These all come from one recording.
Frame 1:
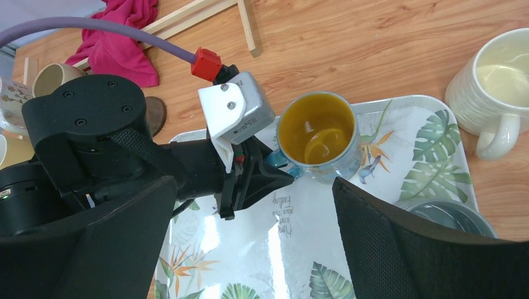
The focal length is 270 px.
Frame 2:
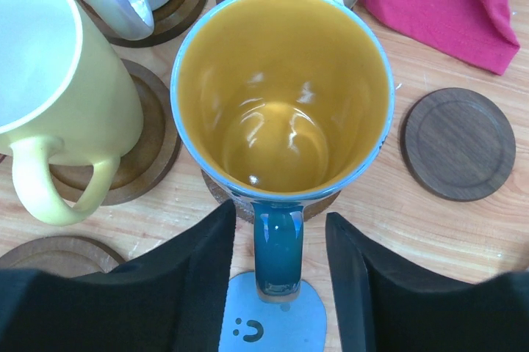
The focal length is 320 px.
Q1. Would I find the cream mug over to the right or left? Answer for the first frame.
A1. right

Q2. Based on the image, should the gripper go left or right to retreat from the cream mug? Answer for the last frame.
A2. right

